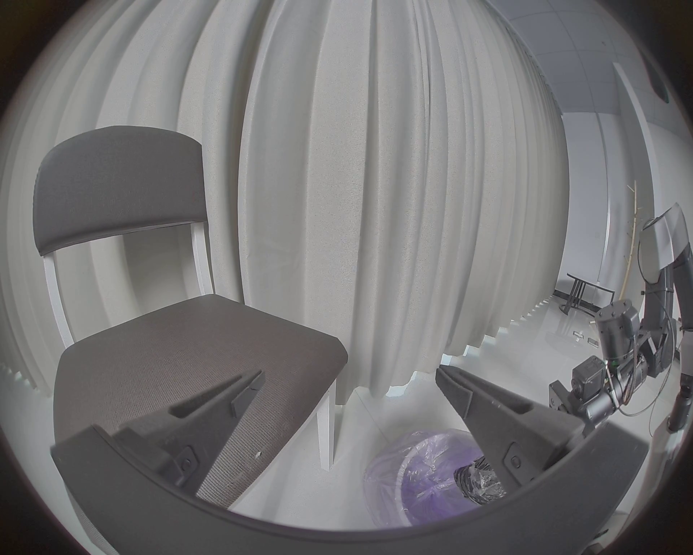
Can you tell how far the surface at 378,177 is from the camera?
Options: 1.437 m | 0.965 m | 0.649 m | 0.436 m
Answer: 0.436 m
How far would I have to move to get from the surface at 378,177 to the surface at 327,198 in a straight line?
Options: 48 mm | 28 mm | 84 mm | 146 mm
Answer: 146 mm
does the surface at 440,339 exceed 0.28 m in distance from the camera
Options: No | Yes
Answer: Yes
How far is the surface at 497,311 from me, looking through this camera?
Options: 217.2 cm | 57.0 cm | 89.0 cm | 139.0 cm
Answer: 89.0 cm
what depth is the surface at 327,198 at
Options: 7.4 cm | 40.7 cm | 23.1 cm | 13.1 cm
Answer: 40.7 cm
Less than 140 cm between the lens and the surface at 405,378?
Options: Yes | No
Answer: Yes
